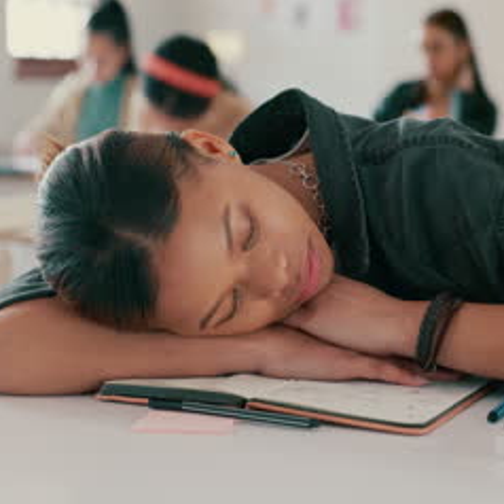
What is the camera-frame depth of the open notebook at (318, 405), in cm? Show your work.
Edge pixels: (96, 395), (475, 402)
Actual size across the view ≈ 34.5 cm
Size in the image = √((475 - 96)² + (402 - 395)²) = 379 px
Focal length ≈ 1210 px
Depth = focal length · actual size / size in the image = 1210 · 34.5 / 379 = 110.1 cm
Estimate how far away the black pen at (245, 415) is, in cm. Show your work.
Edge pixels: (149, 402), (320, 424)
Actual size across the view ≈ 15.4 cm
Size in the image = √((320 - 149)² + (424 - 402)²) = 172 px
Depth = focal length · actual size / size in the image = 1210 · 15.4 / 172 = 108.3 cm
